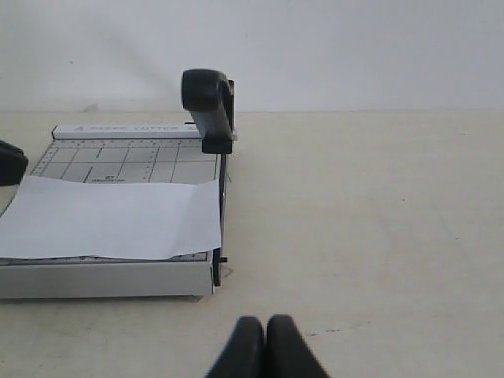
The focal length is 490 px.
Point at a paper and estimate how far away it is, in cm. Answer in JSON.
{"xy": [55, 219], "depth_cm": 40.4}
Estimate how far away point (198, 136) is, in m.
0.524
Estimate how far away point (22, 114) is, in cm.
66.0
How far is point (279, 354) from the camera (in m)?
0.096
